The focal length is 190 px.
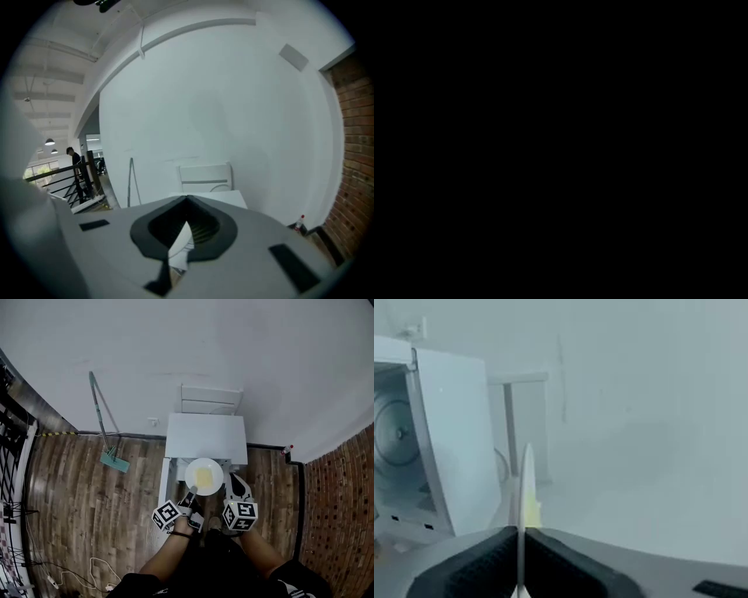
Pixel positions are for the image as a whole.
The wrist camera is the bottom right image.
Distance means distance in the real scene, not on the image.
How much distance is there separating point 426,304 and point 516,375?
44.1 cm

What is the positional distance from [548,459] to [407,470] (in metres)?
0.409

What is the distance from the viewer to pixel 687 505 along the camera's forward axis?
2.318 ft

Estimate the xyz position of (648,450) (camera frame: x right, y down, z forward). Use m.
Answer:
(0.285, 0.008, 0.636)

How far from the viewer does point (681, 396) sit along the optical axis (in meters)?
0.585

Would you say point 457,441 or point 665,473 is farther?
point 665,473

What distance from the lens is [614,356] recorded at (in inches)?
21.51

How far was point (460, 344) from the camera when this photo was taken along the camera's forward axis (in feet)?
1.695

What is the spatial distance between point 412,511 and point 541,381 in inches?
18.16

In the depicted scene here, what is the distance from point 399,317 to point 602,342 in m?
0.734

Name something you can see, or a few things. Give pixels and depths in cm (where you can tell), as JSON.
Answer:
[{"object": "plate", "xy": [525, 481]}, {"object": "round turntable", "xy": [391, 436], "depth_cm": 36.8}]

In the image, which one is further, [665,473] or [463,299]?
[665,473]

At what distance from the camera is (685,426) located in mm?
614

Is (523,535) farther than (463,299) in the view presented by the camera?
No

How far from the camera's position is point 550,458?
61.7 cm

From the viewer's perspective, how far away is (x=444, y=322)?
0.490 metres

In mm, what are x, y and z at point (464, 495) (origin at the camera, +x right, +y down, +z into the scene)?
(-191, 100, 360)

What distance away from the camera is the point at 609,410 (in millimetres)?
595
